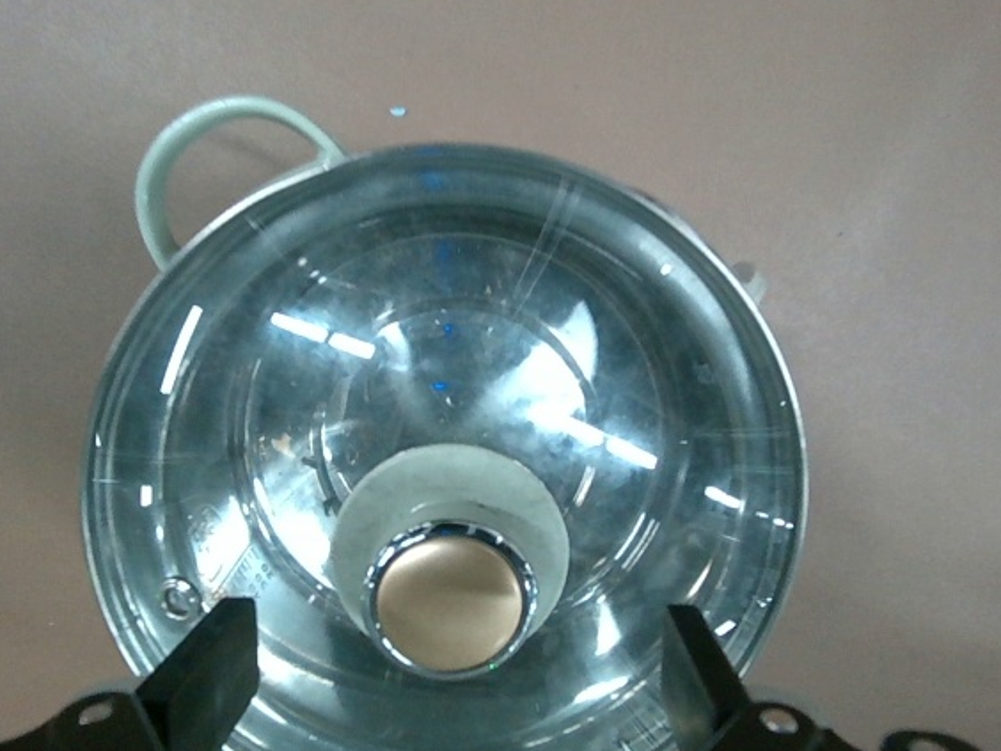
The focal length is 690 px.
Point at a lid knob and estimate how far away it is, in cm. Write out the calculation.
Location: (449, 599)
Edge pixels: (391, 645), (508, 562)
Span in pixels = √((508 - 391)² + (645 - 562)²) = 143 px
Physical span ≈ 3.6 cm
Distance = focal length × physical span / span in pixels = 690 × 3.6 / 143 = 17.4 cm
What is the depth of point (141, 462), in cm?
22.7
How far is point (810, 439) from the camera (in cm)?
37.5
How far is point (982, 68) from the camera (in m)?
0.346
